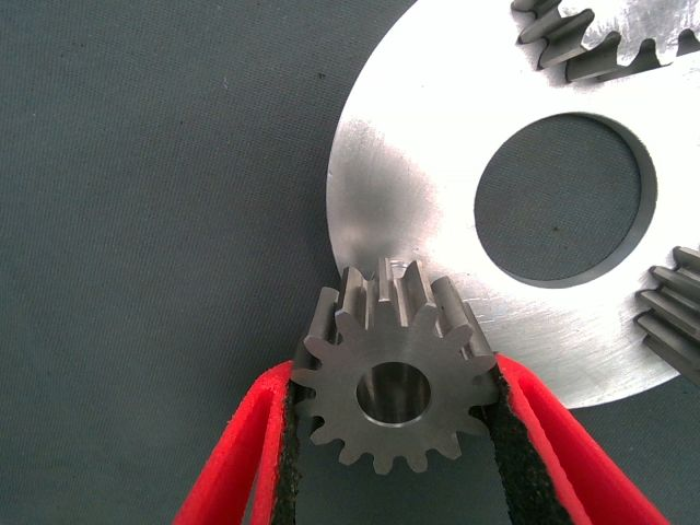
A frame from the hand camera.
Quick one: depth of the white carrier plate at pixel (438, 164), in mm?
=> 122mm
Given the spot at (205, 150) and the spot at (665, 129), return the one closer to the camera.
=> the spot at (665, 129)
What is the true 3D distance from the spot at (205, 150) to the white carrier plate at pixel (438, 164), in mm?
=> 74mm
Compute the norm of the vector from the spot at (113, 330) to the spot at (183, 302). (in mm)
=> 33mm
